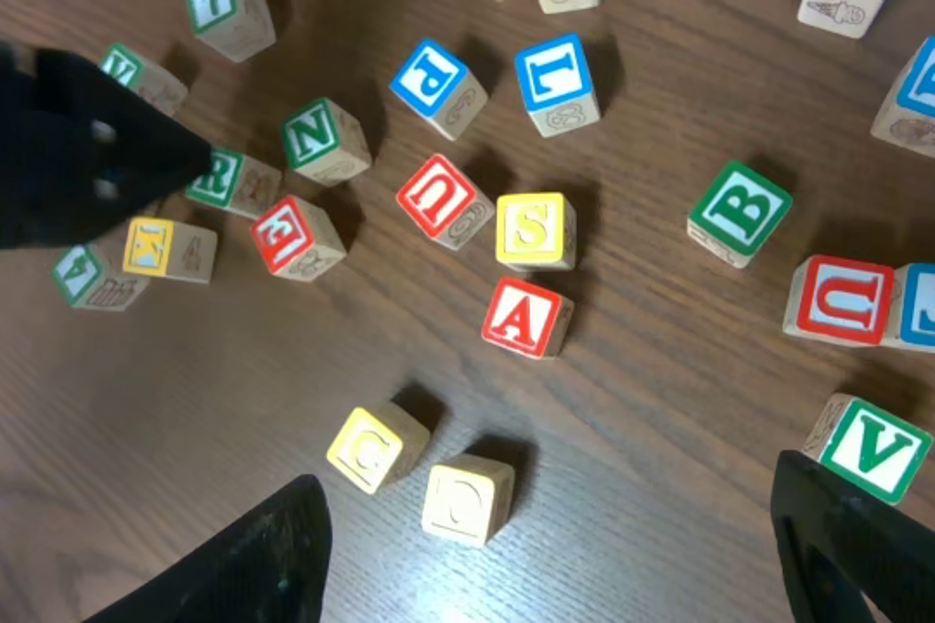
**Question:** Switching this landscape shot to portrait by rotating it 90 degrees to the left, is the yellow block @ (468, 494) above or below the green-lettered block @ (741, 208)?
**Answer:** below

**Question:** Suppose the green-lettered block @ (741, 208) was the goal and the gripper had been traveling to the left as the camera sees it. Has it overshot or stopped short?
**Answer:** overshot

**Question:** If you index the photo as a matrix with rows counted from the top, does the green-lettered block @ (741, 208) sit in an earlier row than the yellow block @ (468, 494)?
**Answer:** yes

